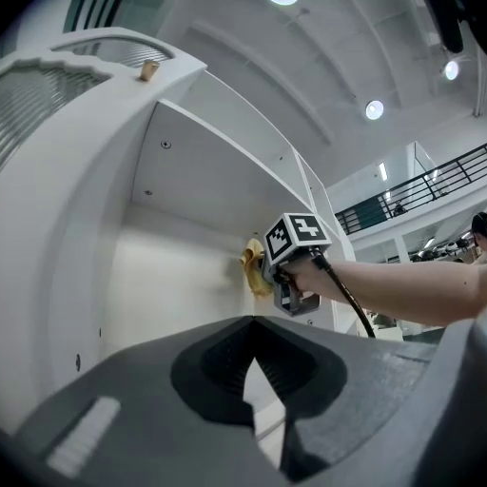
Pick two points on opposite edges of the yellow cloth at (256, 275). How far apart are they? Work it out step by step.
Real size: about 14.4 cm
Endpoints: (248, 241), (261, 296)
Apparent size = sqrt((261 - 248)^2 + (296 - 241)^2) = 57 px
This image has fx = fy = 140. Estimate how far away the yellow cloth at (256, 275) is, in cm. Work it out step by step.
Depth = focal length * real size / apparent size = 140 * 14.4 / 57 = 35.4 cm
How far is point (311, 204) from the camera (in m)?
0.374
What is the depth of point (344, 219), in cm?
363.0
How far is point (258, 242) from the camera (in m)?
0.372
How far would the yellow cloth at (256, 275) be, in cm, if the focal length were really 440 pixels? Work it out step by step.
Depth = focal length * real size / apparent size = 440 * 14.4 / 57 = 111.2 cm
